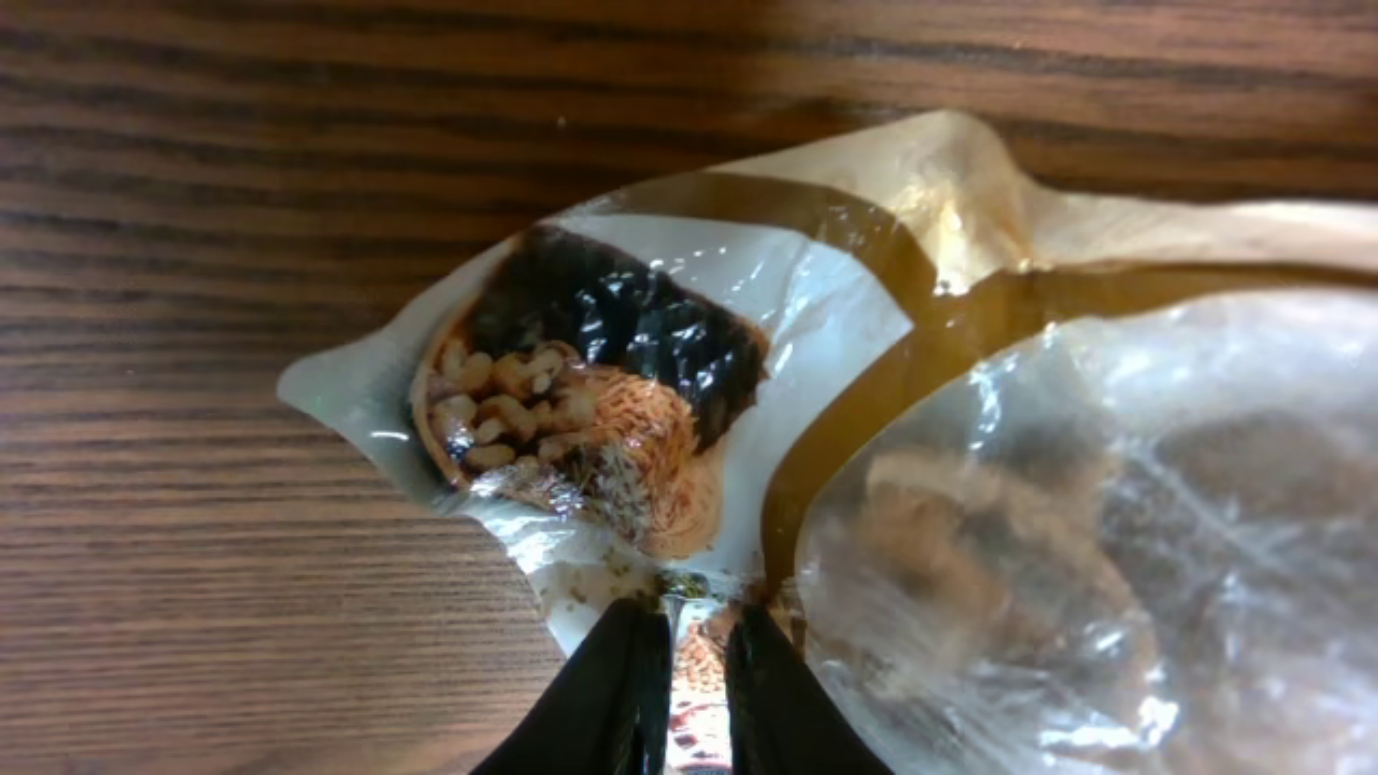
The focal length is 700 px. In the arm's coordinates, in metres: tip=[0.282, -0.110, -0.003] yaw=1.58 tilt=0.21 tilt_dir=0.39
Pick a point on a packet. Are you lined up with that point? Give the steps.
Packet: pixel (735, 311)
Where the gripper would land: (684, 636)
Offset right in the picture ~ 0.005 m
Offset up in the picture ~ 0.049 m
Picture right, in the arm's axes = (cos(yaw), sin(yaw)) = (cos(1.58), sin(1.58)) = (-0.009, 1.000)
Picture up, in the arm's axes = (-sin(yaw), cos(yaw)) = (-1.000, -0.009)
Move = offset right * picture right + offset up * picture up = 0.005 * (-0.009, 1.000) + 0.049 * (-1.000, -0.009) = (-0.049, 0.005) m
Goal = tip + move = (0.282, -0.110) + (-0.049, 0.005) = (0.233, -0.105) m
Length of the move = sqrt((-0.049)**2 + 0.005**2) = 0.049 m
Lined up (within 0.02 m)? 0.049 >= 0.02, so no
